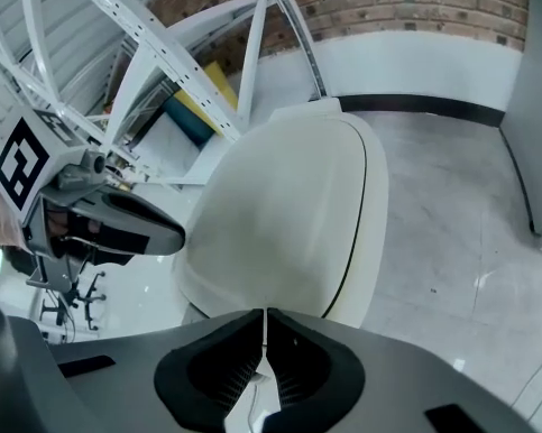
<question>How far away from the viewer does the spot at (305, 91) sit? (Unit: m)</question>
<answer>About 0.687 meters from the camera.</answer>
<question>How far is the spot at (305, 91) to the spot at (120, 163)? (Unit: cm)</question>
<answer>Best guess: 248.4 centimeters.</answer>
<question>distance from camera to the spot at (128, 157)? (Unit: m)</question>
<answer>I'd estimate 0.828 meters.</answer>
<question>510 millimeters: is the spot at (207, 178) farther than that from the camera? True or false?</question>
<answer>True</answer>
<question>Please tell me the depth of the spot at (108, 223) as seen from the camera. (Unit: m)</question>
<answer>Around 0.096 meters.</answer>
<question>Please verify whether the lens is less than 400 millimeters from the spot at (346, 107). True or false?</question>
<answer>False</answer>
